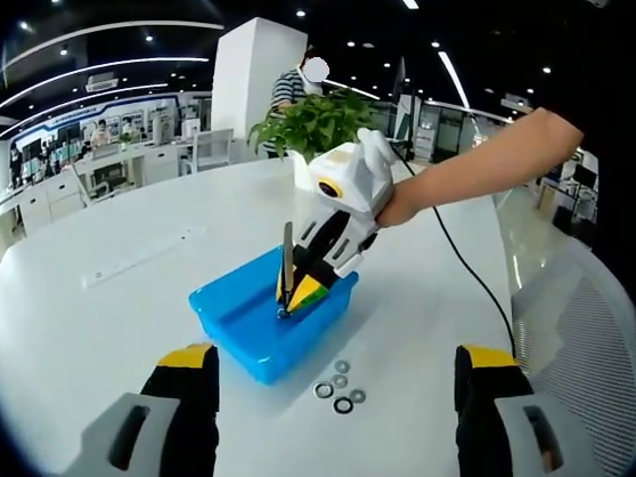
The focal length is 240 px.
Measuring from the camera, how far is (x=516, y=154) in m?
0.195

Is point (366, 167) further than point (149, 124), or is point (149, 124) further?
point (149, 124)

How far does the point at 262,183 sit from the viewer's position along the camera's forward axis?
2.748ft

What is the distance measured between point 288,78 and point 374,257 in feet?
4.577

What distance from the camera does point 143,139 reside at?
13.090 feet

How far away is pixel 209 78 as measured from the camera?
13.387 feet

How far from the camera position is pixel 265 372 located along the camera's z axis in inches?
7.22

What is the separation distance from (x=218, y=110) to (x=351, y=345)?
376.9cm

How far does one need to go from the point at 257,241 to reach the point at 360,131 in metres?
0.302

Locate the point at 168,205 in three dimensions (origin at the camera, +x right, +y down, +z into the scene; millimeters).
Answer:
(-442, -95, 605)

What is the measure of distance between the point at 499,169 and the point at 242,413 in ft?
1.220

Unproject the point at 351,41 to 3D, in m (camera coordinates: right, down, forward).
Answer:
(0.521, -3.505, 3.200)

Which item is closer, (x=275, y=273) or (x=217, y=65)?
(x=275, y=273)

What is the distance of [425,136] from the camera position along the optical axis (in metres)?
5.328

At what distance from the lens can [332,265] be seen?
24.6 centimetres

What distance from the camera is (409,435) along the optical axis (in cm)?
14.9

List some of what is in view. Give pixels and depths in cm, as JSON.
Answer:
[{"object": "washers", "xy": [343, 405], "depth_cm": 18.3}, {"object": "container", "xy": [252, 331], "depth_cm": 25.8}]

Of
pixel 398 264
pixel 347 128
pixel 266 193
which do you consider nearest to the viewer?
pixel 398 264
